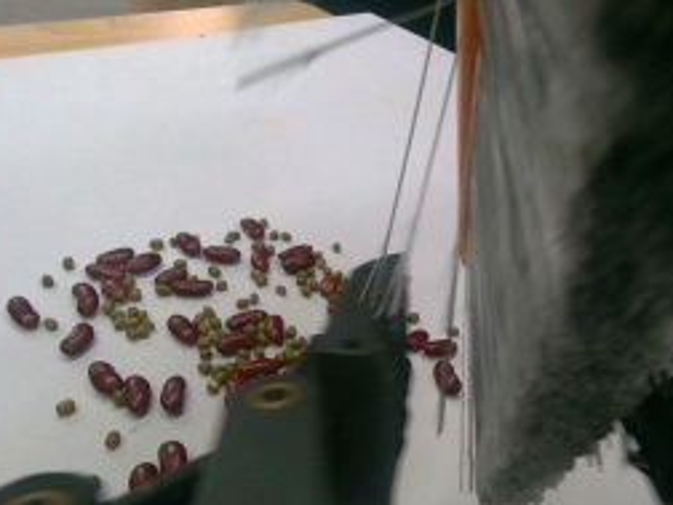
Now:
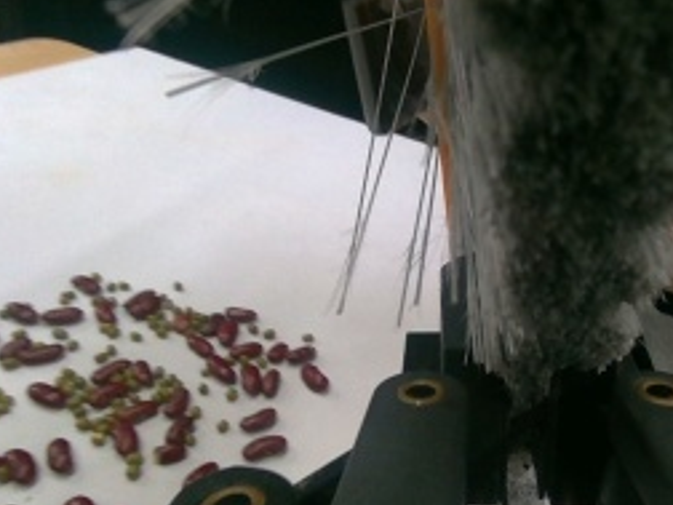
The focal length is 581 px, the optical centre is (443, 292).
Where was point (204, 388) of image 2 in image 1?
hidden
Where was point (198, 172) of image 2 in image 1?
[390, 137]
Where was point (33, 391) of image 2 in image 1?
[173, 322]
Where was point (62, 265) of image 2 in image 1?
[238, 205]
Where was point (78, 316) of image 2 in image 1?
[236, 258]
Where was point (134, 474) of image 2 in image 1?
hidden
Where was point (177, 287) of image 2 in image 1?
[335, 248]
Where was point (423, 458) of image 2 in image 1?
on the gripper
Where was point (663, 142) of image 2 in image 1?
on the gripper
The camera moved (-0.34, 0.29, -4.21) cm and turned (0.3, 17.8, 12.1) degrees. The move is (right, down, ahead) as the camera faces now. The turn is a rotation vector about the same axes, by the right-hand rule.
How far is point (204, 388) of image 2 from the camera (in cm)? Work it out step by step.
Match in image 1: hidden, so can't triangulate
Depth ~ 24.7 cm
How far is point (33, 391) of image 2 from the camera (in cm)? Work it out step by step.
Match in image 1: (173, 322)
Lens distortion: small
With the camera's turn undone = (173, 322) rotated by (-0.3, -17.8, -12.1) degrees = (-75, 423)
Disparity in x = -75 - 33 = -108 px
Pixels from centre = -75 - 443 = -518 px
Depth = (focal length * move right - pixels from centre * move ahead) / disparity = (581 * (-0.34) - (-518) * (-4.21)) / (-108) = (-197.54 - 2180.78) / (-108) = -2378.32 / (-108) = 22.0 cm
